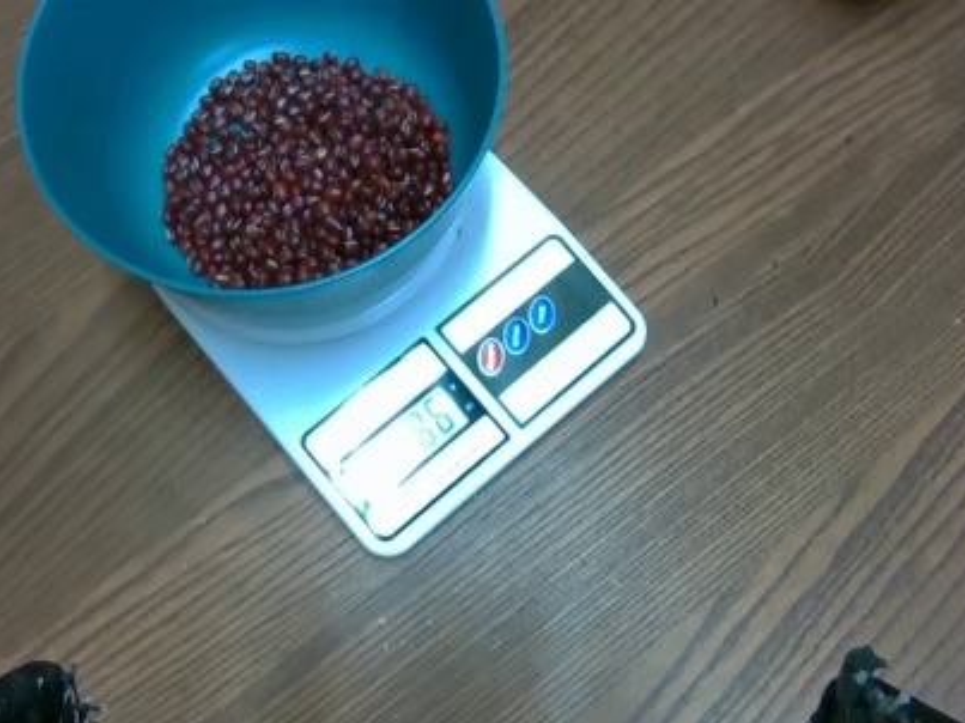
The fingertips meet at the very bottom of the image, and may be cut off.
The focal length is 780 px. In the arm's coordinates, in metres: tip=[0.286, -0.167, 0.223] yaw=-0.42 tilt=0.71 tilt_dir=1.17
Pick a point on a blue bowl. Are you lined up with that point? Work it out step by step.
Blue bowl: pixel (123, 63)
Where the gripper would land if lowered vertically: (465, 655)
Error right in the picture ≈ -0.136 m
Error up in the picture ≈ 0.225 m
Picture right, in the arm's axes = (cos(yaw), sin(yaw)) = (cos(-0.42), sin(-0.42)) = (0.913, -0.408)
Picture up, in the arm's axes = (-sin(yaw), cos(yaw)) = (0.408, 0.913)
Move = error right × picture right + error up × picture up = -0.136 × (0.913, -0.408) + 0.225 × (0.408, 0.913) = (-0.032, 0.261) m
Goal = tip + move = (0.286, -0.167) + (-0.032, 0.261) = (0.254, 0.094) m
Length of the move = √((-0.032)² + 0.261²) = 0.263 m
Lined up (within 0.02 m)? 0.263 ≥ 0.02, so no
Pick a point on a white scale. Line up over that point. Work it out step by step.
White scale: pixel (403, 391)
Where the gripper would land if lowered vertically: (465, 655)
Error right in the picture ≈ -0.026 m
Error up in the picture ≈ 0.107 m
Picture right, in the arm's axes = (cos(yaw), sin(yaw)) = (cos(-0.42), sin(-0.42)) = (0.913, -0.408)
Picture up, in the arm's axes = (-sin(yaw), cos(yaw)) = (0.408, 0.913)
Move = error right × picture right + error up × picture up = -0.026 × (0.913, -0.408) + 0.107 × (0.408, 0.913) = (0.020, 0.108) m
Goal = tip + move = (0.286, -0.167) + (0.020, 0.108) = (0.306, -0.059) m
Length of the move = √(0.020² + 0.108²) = 0.110 m
Lined up to begin with (within 0.02 m)? 0.110 ≥ 0.02, so no
